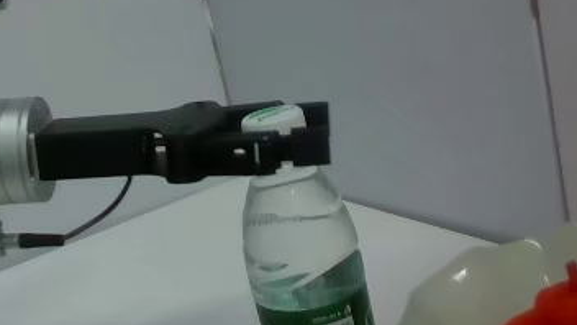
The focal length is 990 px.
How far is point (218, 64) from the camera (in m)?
0.993
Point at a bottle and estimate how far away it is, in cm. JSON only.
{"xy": [304, 263], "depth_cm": 50.7}
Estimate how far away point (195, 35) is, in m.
0.979
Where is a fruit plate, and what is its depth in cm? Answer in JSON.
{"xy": [456, 309], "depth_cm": 55.1}
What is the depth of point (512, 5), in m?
0.624
